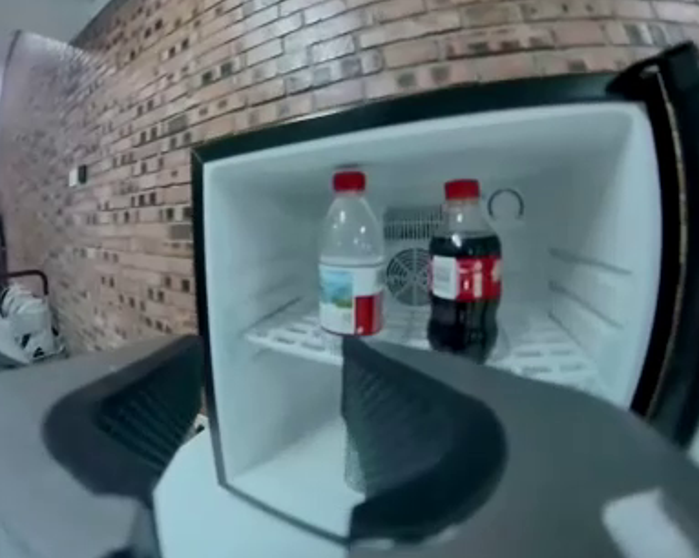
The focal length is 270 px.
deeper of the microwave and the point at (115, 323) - Not in frame.
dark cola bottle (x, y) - (462, 270)
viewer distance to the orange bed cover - Not in the image.
